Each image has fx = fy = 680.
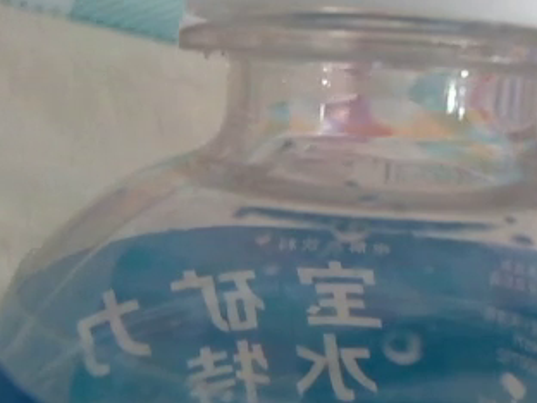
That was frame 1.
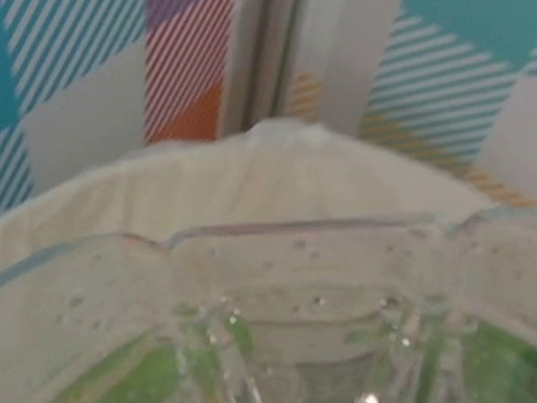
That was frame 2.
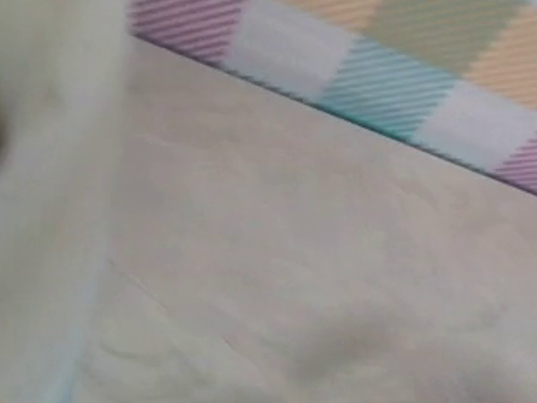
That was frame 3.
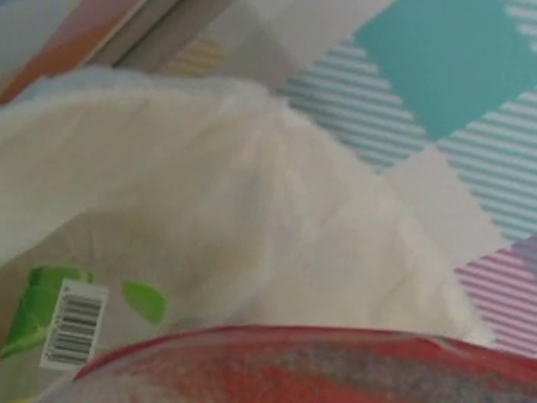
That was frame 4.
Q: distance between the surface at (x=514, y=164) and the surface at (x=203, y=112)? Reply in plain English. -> Approximately 25.2 cm.
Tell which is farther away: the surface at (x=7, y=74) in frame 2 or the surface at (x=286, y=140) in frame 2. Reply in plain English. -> The surface at (x=7, y=74) in frame 2 lies farther out.
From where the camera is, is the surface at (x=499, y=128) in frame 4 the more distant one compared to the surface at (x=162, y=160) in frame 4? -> yes
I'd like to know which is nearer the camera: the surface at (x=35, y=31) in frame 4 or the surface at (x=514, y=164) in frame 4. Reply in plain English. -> The surface at (x=35, y=31) in frame 4 is closer.
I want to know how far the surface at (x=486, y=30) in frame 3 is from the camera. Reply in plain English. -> It's roughly 46.9 cm from the lens.
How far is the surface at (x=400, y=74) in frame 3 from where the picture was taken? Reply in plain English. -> The camera is 52.6 cm from the surface at (x=400, y=74) in frame 3.
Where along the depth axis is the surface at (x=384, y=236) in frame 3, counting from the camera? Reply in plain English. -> The depth is 52.1 cm.
